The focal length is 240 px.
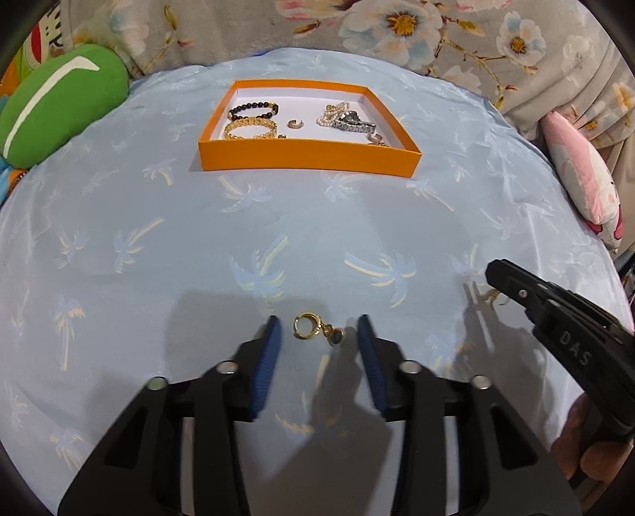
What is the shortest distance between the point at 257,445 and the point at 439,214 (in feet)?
0.74

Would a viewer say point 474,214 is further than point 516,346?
Yes

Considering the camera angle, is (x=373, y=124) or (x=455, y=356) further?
(x=373, y=124)

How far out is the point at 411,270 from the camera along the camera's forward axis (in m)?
0.16

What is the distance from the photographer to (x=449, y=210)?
0.21 meters

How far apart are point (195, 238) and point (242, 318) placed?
70 millimetres

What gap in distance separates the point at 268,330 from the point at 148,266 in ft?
0.33

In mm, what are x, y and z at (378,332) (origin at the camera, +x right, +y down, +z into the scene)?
(36, 43, 135)

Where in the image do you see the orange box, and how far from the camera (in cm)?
(310, 159), 20.5 cm

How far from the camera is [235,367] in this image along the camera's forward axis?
2.96 inches

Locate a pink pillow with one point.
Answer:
(584,174)

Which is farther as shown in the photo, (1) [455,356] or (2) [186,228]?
(2) [186,228]

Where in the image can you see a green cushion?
(60,103)

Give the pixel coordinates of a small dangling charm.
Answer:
(335, 336)

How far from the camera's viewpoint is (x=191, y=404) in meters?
0.06

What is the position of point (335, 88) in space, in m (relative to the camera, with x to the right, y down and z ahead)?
(0.028, -0.266, 0.316)

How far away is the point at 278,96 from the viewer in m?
0.32

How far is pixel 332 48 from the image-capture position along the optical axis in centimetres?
38.5

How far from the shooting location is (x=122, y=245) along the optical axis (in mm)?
142

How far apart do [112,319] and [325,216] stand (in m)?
0.17

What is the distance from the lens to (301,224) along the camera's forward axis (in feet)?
0.57
